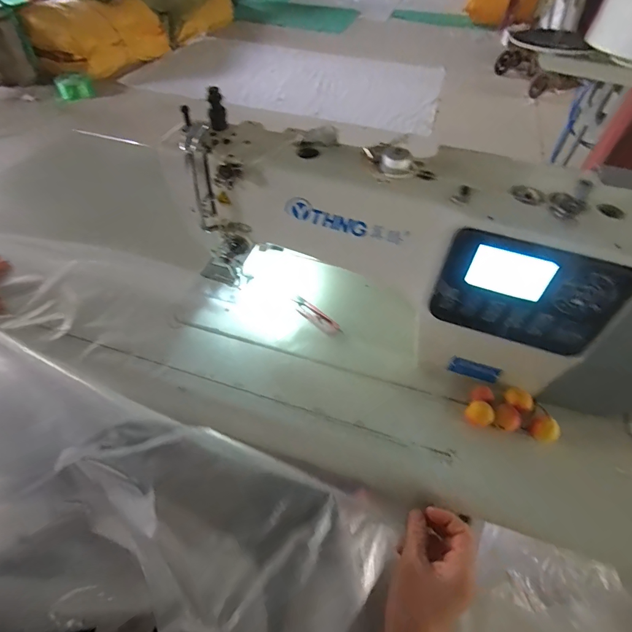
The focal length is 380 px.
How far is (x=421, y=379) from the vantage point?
45.7cm

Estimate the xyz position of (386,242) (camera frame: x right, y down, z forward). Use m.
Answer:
(0.067, -0.071, 0.359)

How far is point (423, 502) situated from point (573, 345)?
0.704ft

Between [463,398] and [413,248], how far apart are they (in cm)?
19.8

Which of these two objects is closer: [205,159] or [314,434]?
[205,159]

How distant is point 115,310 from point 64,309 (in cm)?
6.9

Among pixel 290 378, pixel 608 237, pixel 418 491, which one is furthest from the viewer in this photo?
pixel 290 378

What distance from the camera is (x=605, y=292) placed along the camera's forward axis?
30.9cm

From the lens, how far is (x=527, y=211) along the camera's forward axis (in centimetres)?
31.8

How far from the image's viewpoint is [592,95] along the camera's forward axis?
1.46m

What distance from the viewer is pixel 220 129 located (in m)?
0.40

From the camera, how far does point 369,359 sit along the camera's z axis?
1.563 ft

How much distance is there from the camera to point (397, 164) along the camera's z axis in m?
0.34

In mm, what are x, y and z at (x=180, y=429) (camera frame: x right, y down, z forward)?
(-134, 112, 371)

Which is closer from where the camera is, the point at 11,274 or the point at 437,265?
the point at 437,265

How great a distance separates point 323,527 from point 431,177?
33.1 cm

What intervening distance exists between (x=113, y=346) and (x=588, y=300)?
0.52 m

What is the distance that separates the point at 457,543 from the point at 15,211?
87.8 cm

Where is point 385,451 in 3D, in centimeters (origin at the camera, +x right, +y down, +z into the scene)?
(7.7, 15.0, 41.6)

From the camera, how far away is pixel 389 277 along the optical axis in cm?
38.7

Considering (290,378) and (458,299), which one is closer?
(458,299)

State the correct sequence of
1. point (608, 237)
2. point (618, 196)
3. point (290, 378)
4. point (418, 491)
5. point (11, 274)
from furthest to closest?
1. point (11, 274)
2. point (290, 378)
3. point (418, 491)
4. point (618, 196)
5. point (608, 237)

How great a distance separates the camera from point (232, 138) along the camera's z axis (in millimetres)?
384
